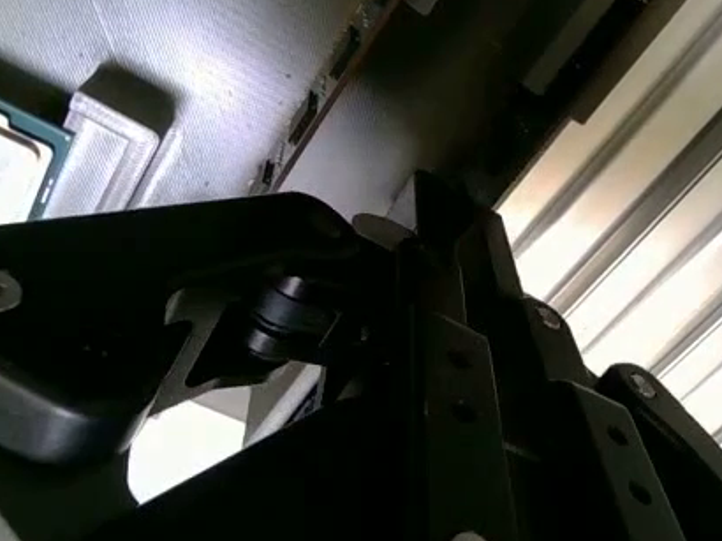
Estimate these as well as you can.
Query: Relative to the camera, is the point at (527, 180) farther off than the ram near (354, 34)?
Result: yes
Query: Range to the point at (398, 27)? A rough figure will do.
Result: 14 cm
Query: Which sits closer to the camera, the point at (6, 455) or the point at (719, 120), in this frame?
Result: the point at (6, 455)
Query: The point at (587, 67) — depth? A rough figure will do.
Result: 12 cm
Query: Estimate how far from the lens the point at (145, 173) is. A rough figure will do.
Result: 14 cm
